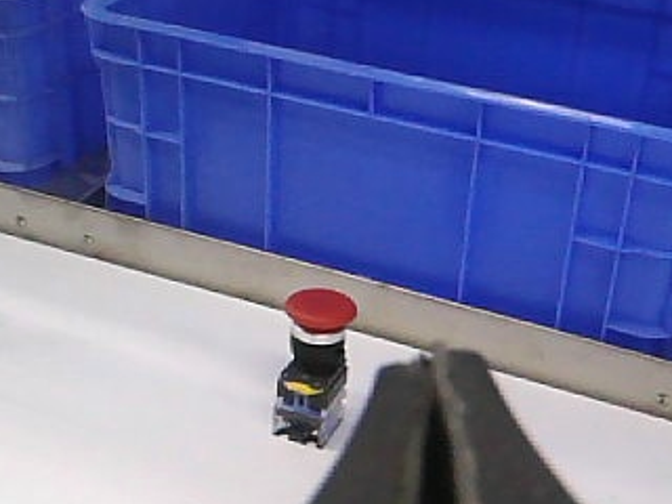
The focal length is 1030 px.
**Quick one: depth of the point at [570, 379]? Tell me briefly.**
It's roughly 25 inches from the lens.

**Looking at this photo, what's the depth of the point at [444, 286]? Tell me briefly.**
26 inches from the camera.

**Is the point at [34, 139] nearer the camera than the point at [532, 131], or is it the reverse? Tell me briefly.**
Going with the point at [532, 131].

